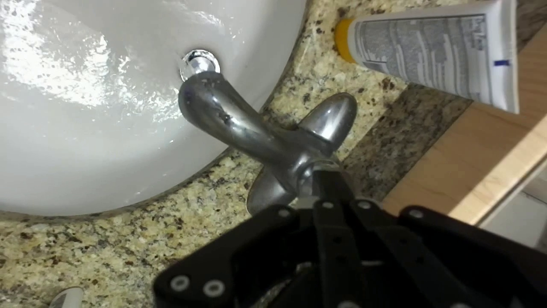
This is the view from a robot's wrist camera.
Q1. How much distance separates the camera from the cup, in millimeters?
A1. not visible

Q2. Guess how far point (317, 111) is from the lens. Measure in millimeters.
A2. 297

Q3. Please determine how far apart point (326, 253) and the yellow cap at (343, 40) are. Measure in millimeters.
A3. 215

